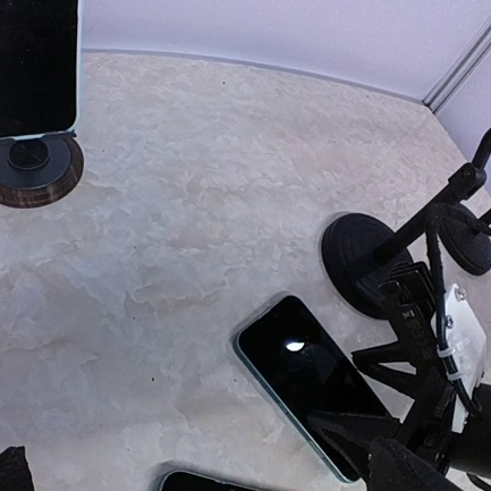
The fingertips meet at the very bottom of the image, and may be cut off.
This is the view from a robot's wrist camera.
Input: Which side would I find the phone stand at (34, 172) on relative to my fingers, left or right? Return JSON.
Output: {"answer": "left"}
Input: What is the remaining forward travel for the fingers to reach the phone stand at (34, 172)? Give it in cm. Return JSON.
Output: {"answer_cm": 23.9}
Input: In the wrist image, what vertical offset does the phone stand at (34, 172) have from the end effector's pointing axis? Give it in cm. Return JSON. Positive means up.
Output: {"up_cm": 2.9}
